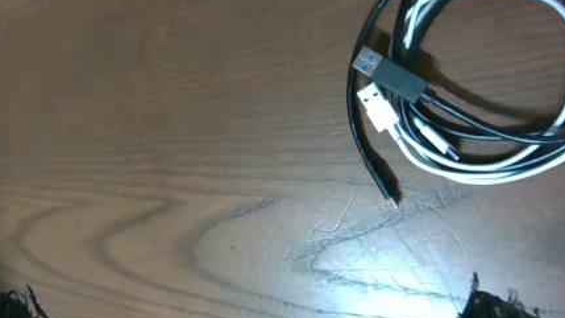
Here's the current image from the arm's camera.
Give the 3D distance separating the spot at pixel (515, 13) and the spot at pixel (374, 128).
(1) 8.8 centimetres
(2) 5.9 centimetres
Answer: 1
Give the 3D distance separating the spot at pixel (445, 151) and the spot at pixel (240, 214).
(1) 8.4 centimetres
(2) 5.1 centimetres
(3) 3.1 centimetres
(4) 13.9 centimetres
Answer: 4
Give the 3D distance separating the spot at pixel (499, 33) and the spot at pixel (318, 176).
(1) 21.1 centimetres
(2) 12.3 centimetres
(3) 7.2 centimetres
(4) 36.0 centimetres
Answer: 2
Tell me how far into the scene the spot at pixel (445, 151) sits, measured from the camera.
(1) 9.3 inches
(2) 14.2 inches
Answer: 1
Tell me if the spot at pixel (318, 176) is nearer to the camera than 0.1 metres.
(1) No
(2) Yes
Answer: 1
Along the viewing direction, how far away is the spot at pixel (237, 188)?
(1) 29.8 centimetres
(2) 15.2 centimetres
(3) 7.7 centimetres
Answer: 1
